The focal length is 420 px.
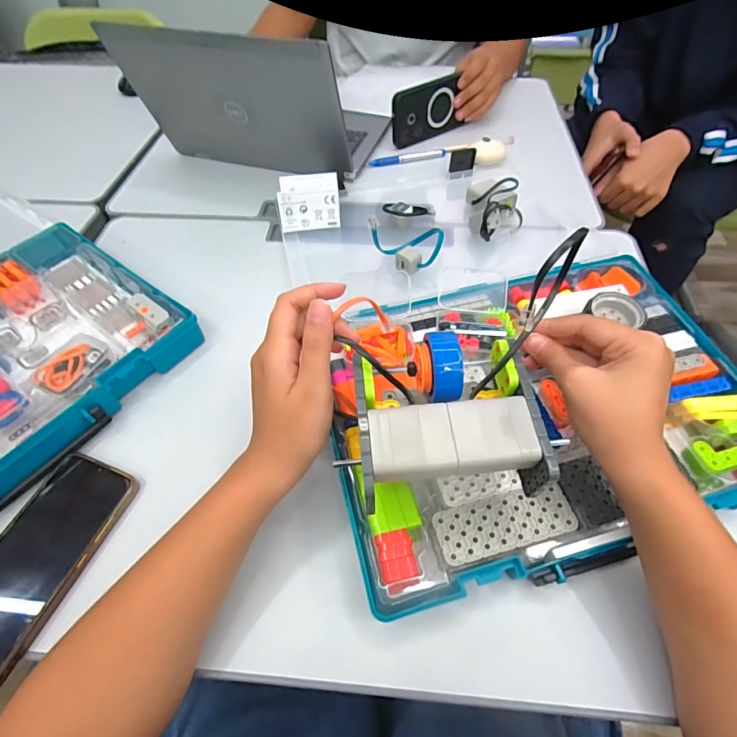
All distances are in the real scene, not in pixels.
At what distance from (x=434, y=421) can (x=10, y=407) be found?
371 mm

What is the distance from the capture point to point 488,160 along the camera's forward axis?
0.614 metres

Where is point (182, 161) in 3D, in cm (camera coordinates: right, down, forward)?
(-28.6, -31.7, 64.1)

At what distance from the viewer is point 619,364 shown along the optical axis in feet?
0.884

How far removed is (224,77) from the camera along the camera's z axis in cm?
49.8

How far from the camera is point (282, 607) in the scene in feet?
1.031

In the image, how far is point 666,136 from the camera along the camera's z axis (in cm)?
65.8

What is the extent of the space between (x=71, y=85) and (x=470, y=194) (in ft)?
4.149

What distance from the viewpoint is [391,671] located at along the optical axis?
0.972 feet

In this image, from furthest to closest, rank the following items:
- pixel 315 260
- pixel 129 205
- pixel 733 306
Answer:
pixel 733 306
pixel 129 205
pixel 315 260

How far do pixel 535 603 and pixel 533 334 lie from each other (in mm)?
201

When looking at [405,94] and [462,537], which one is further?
[405,94]

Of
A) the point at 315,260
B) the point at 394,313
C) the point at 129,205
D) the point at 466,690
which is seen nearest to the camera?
the point at 466,690

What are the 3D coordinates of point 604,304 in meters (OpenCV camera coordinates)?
(0.210, -0.057, 0.371)

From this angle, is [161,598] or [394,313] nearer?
[161,598]

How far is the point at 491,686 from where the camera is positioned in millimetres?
293

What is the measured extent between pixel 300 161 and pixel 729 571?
24.16 inches

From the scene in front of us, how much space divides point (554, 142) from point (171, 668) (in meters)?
0.785

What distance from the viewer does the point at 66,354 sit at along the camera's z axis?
0.392 metres

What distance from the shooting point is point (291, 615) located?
312 mm

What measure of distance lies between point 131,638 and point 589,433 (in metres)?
0.307

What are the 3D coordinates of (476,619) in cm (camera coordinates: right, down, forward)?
(8.0, 18.6, 30.9)

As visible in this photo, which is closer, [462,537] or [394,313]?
[462,537]
